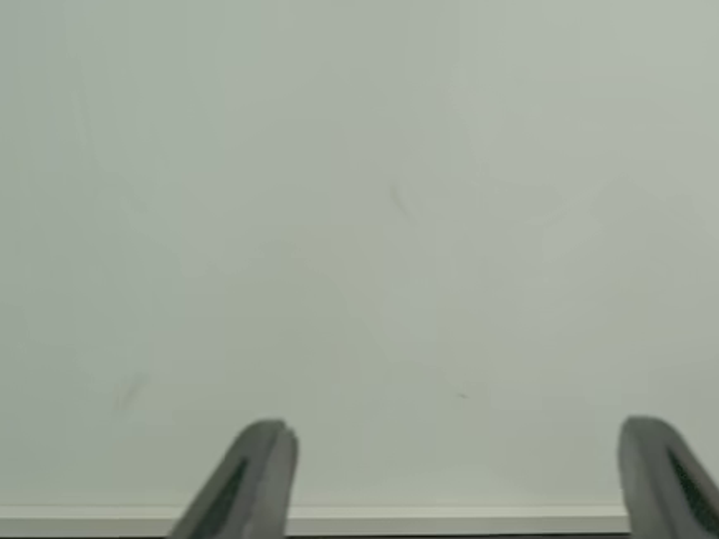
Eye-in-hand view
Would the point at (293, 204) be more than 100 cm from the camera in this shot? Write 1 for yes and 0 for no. 0
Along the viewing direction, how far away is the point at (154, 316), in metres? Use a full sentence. In camera coordinates, the point at (154, 316) has a depth of 0.659 m.
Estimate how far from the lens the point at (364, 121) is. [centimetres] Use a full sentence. The estimated depth of the point at (364, 121) from the camera is 60.8 cm.
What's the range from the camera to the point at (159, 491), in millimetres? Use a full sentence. In this image, the depth of the point at (159, 491) is roughly 727 mm.
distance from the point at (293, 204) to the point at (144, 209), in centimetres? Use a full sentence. Between the point at (293, 204) and the point at (144, 209), the distance is 10.9 cm.
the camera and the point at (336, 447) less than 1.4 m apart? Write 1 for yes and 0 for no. 1
